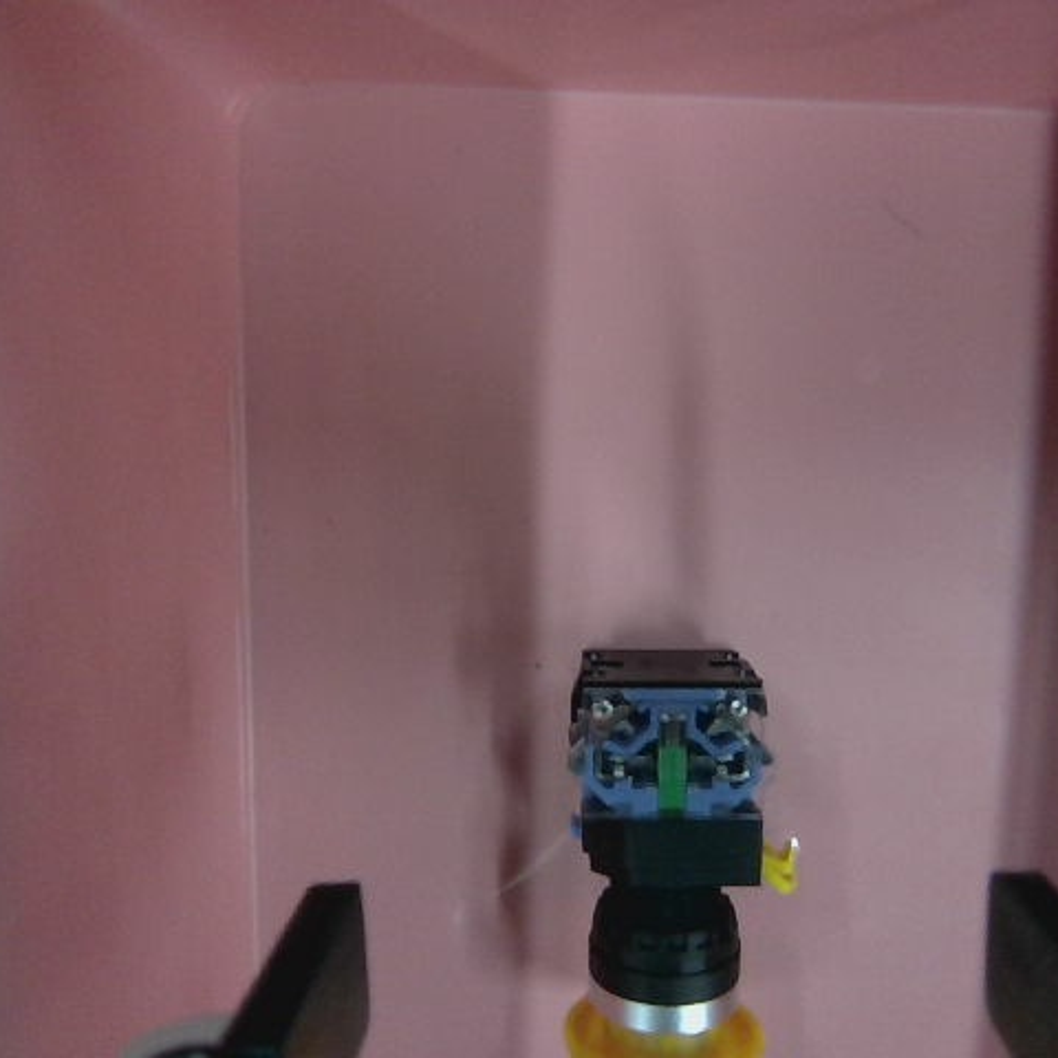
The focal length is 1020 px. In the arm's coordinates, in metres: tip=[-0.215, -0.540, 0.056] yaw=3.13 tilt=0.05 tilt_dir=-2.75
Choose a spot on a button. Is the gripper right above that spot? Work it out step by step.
Button: at (671, 851)
Going straight down, the gripper lands at: (656, 847)
Error right in the picture ≈ 0.002 m
Error up in the picture ≈ -0.001 m
Picture right, in the arm's axes = (cos(yaw), sin(yaw)) = (cos(3.13), sin(3.13)) = (-1.000, 0.012)
Picture up, in the arm's axes = (-sin(yaw), cos(yaw)) = (-0.012, -1.000)
Move = error right * picture right + error up * picture up = 0.002 * (-1.000, 0.012) + (-0.001) * (-0.012, -1.000) = (-0.002, 0.001) m
Goal = tip + move = (-0.215, -0.540) + (-0.002, 0.001) = (-0.217, -0.539) m
Distance to move = sqrt((-0.002)^2 + 0.001^2) = 0.002 m
Lined up (within 0.02 m)? 0.002 < 0.02, so yes
